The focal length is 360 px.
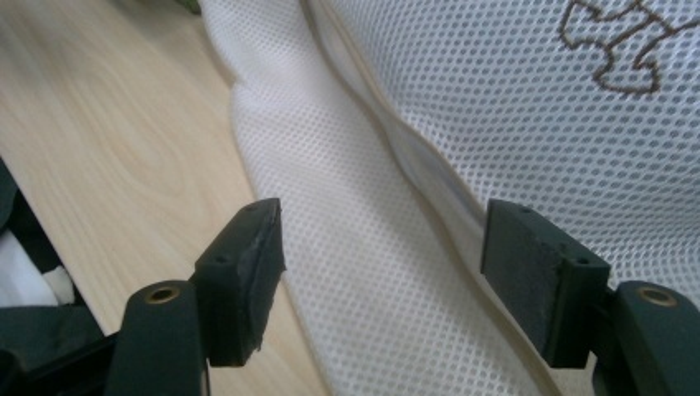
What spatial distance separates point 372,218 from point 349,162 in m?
0.038

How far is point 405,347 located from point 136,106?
22.0 centimetres

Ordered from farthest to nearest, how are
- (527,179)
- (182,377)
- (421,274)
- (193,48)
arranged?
(193,48) > (421,274) > (527,179) > (182,377)

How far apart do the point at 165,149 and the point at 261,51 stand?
0.302ft

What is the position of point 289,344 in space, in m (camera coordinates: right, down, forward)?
(-0.027, 0.067, 0.164)

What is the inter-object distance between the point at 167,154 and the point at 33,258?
0.086 meters

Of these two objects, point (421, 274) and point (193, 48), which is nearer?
point (421, 274)

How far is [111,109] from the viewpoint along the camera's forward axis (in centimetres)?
23.2

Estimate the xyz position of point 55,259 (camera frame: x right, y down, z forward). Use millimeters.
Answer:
(-155, 33, 188)

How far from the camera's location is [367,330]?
16.0cm

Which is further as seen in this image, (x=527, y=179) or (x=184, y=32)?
(x=184, y=32)

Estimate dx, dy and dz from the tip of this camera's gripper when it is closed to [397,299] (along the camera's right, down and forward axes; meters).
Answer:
(0.013, 0.040, 0.052)

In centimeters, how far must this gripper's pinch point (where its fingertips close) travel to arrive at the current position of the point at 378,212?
7.5

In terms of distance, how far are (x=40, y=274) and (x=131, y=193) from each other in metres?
0.059

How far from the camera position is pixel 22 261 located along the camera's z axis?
18.6 centimetres

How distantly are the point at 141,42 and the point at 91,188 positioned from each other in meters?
0.126

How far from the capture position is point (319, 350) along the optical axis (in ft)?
0.528

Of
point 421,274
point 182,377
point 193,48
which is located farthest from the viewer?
point 193,48

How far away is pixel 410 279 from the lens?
0.169m

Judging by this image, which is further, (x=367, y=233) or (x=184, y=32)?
(x=184, y=32)

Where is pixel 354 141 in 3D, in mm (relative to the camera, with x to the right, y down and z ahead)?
(3, -33, 210)

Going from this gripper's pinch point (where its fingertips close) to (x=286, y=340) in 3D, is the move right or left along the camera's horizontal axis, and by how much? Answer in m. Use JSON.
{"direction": "left", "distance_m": 0.038}

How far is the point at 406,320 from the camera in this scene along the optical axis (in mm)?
160

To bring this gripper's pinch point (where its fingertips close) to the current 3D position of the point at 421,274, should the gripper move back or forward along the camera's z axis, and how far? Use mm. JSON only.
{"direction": "forward", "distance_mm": 57}

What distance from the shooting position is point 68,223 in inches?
7.59

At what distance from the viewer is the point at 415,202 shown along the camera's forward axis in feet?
0.611

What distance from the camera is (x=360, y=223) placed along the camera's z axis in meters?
0.185
